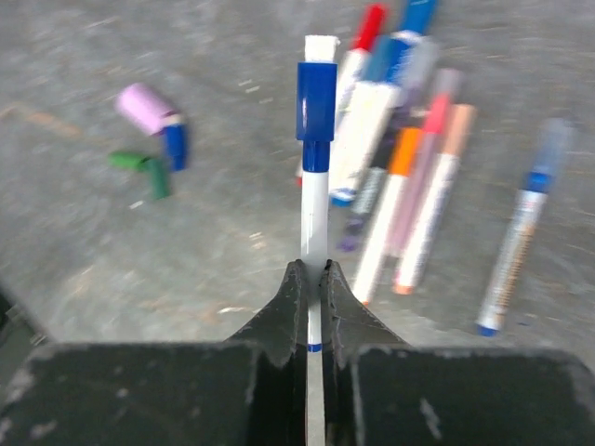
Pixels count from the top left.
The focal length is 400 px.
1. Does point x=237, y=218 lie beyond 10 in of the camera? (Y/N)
Y.
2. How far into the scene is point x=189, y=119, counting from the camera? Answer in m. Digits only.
0.31
